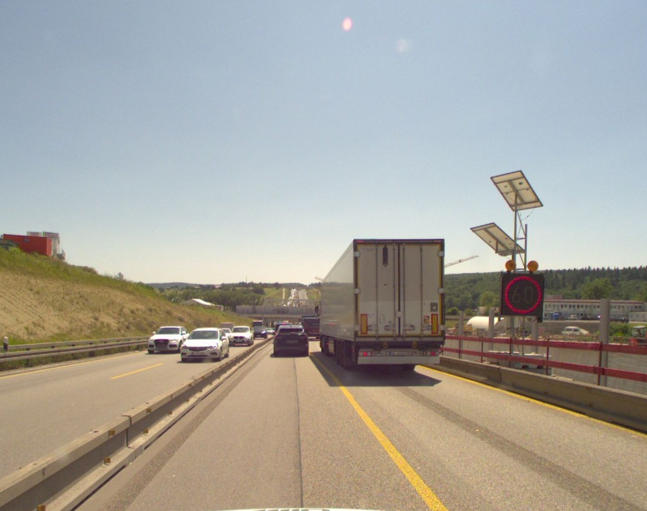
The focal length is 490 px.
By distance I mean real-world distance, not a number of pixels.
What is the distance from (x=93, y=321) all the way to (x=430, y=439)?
3748 centimetres

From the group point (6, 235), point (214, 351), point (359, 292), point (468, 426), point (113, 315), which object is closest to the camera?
point (468, 426)

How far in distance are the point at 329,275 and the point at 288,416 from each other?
1514cm

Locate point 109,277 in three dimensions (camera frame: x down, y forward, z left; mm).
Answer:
(2905, 63205, 28730)

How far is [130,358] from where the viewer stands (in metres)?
23.6

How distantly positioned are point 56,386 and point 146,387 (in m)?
2.59

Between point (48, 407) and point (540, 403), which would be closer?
point (48, 407)

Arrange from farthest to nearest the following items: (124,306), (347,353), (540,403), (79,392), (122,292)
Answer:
(122,292)
(124,306)
(347,353)
(79,392)
(540,403)

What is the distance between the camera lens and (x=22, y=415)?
789cm

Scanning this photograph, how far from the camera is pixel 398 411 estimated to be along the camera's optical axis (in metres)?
8.40

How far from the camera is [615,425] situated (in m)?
7.42

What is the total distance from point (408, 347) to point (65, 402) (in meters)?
10.0

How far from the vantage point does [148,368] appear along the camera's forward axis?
57.1ft

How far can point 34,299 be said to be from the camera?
32984 millimetres

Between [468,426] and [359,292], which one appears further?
[359,292]

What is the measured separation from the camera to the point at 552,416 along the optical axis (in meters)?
8.12

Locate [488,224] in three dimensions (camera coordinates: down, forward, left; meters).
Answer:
(-0.95, 17.47, -5.54)

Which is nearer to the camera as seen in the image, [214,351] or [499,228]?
[499,228]

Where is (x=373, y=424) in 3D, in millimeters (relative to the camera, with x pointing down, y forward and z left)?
(2556, 7256, -745)

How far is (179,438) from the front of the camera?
20.3ft

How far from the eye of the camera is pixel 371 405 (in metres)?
8.96

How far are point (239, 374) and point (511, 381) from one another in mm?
7962

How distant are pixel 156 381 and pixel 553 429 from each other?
10217 millimetres
